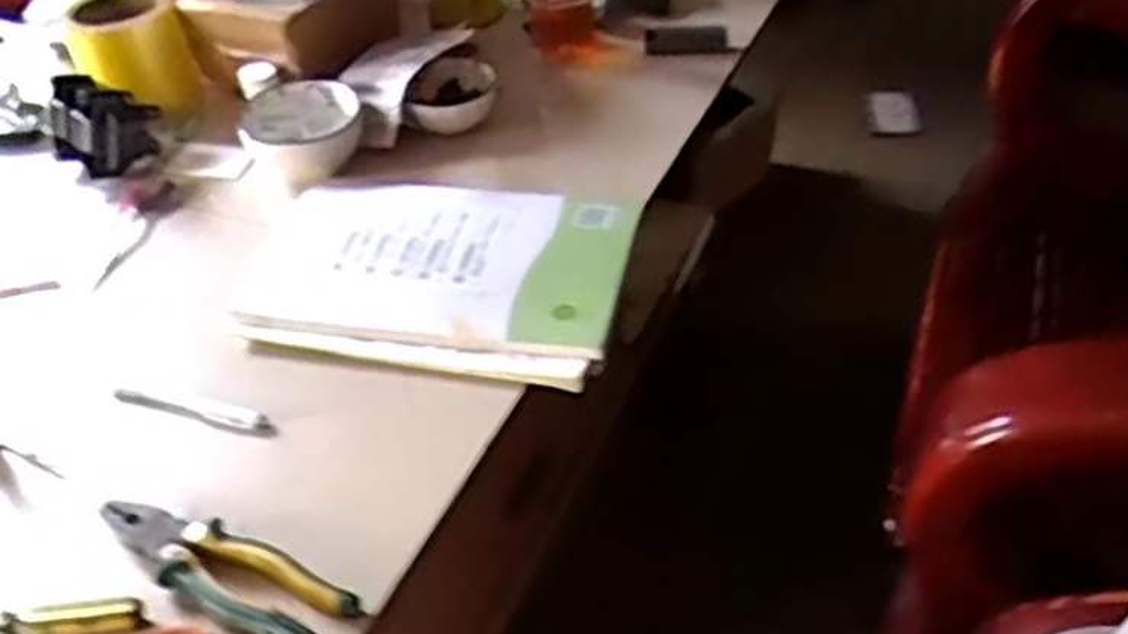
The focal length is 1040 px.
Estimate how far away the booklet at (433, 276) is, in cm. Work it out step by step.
Edges: (257, 251), (617, 304)
True span ≈ 29.9 cm
Span in pixels = sqrt((617 - 257)^2 + (304 - 251)^2) = 364 px
Distance from the camera = focal length * true span / span in pixels = 1040 * 29.9 / 364 = 85.4 cm
